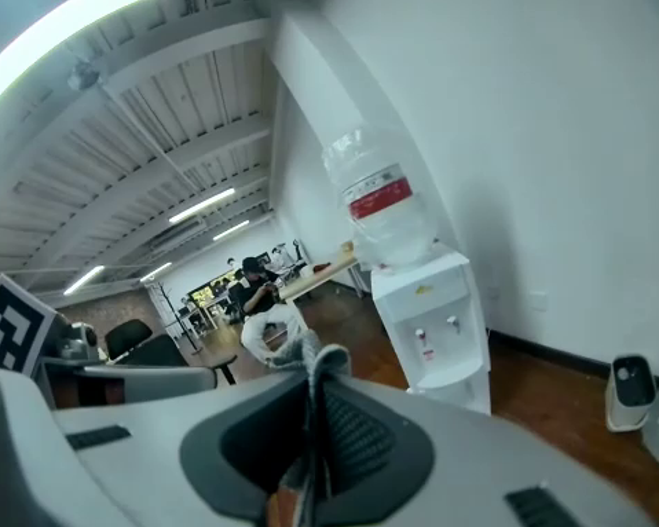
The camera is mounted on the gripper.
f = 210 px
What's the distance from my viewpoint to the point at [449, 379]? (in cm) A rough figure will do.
61 cm.
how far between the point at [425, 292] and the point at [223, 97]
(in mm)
2722 mm.
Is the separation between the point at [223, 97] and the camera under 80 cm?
No.
